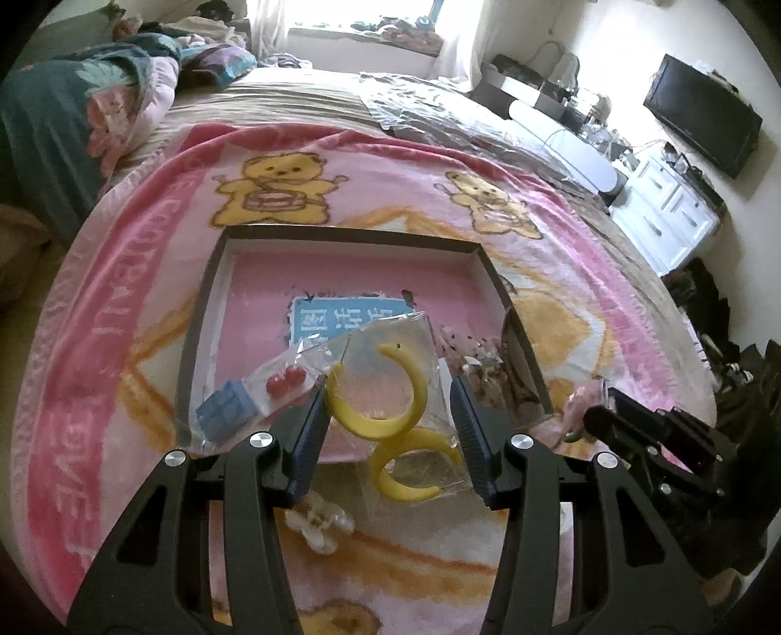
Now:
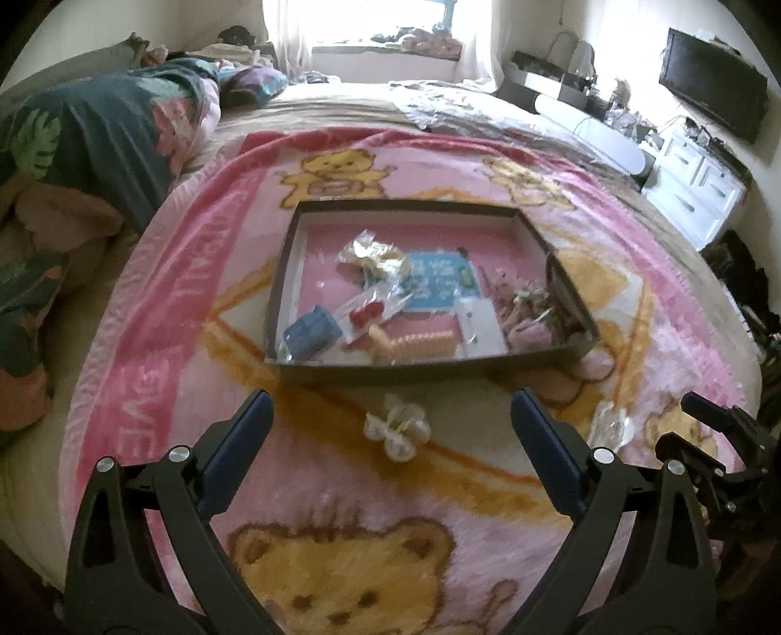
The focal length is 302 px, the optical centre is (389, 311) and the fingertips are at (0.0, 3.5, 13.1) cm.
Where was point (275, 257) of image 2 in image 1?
[195, 294]
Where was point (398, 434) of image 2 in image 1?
[319, 532]
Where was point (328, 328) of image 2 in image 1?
[240, 412]
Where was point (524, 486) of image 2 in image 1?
[451, 571]
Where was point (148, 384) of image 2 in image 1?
[75, 439]
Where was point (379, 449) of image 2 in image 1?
[301, 540]
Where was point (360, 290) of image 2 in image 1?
[285, 346]
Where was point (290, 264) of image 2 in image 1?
[209, 310]
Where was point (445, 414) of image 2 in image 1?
[372, 506]
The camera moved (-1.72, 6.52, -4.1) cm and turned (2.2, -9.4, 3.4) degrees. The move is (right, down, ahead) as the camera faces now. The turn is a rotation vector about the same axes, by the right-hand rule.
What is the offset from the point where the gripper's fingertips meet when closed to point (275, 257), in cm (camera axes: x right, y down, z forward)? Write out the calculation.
Match in image 1: (195, 294)
Lens distortion: significant, but it mostly cancels in the depth
Without the rotation = (195, 294) rotated by (-2.2, 9.4, -3.4) degrees = (259, 316)
Shift in y = 316 - 257 = 59 px
Pixels from centre = 316 - 311 = 5 px
Depth = (focal length * move down - pixels from centre * move ahead) / shift = (302 * 6.52 - 5 * (-4.1)) / 59 = (1969.04 - (-20.5)) / 59 = 1989.54 / 59 = 33.7 cm
Right of the camera ≈ -13.6 cm
Down from the camera ≈ -6.4 cm
From the fingertips = (right, down, depth) - fingertips = (-13.6, -6.4, 33.7) - (0.0, 3.5, 13.1) = (-13.6, -9.9, 20.6) cm
Is that point where the fingertips would close? no
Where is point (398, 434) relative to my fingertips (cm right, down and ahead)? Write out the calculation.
Match in image 1: (319, 532)
Lens distortion: too large to triangulate
Estimated depth ≈ 18.9 cm
Right of the camera ≈ 0.6 cm
Down from the camera ≈ 8.2 cm
From the fingertips = (right, down, depth) - fingertips = (0.6, 8.2, 18.9) - (0.0, 3.5, 13.1) = (0.6, 4.7, 5.8) cm
Is that point where the fingertips would close? no
